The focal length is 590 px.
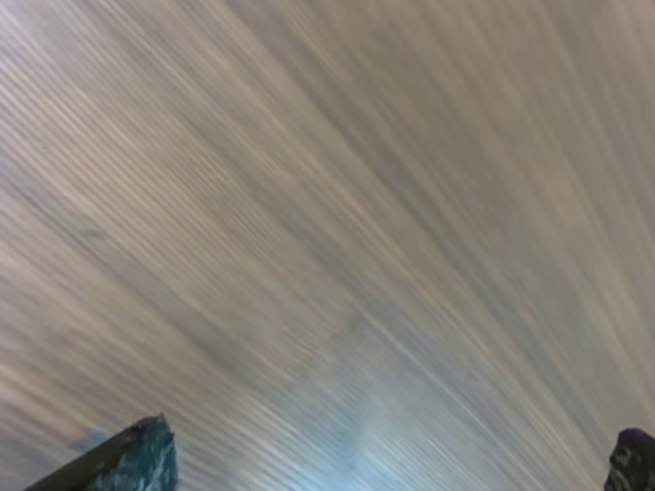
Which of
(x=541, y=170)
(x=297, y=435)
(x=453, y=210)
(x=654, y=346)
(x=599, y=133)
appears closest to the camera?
(x=297, y=435)

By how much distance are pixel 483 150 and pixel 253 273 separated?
0.128 meters

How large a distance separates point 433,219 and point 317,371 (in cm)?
8.4

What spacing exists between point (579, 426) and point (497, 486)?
0.076 m

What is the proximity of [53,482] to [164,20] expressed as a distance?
0.508 feet

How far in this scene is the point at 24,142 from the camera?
17.5cm

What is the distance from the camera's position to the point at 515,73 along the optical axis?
0.282m

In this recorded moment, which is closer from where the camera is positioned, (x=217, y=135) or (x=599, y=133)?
(x=217, y=135)

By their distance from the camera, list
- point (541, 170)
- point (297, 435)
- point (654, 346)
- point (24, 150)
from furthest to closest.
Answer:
point (654, 346) > point (541, 170) > point (297, 435) > point (24, 150)

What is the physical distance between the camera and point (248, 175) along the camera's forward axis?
0.212 meters

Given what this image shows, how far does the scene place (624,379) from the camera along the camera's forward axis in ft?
1.204

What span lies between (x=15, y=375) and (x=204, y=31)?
4.69 inches

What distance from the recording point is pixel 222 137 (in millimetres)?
206

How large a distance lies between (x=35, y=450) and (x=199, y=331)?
0.057m

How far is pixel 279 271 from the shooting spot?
0.222 meters

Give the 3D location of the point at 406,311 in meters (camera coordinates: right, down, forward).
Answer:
(0.035, 0.029, 0.257)

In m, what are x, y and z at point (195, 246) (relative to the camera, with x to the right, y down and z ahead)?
(-0.043, 0.000, 0.204)

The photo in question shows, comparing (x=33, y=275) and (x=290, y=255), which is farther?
(x=290, y=255)

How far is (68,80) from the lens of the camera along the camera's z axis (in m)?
0.179

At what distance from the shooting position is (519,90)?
28.5cm

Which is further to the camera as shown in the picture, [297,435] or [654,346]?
[654,346]

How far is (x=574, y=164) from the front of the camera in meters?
0.314

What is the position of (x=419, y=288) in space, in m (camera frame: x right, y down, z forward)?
(0.041, 0.019, 0.260)
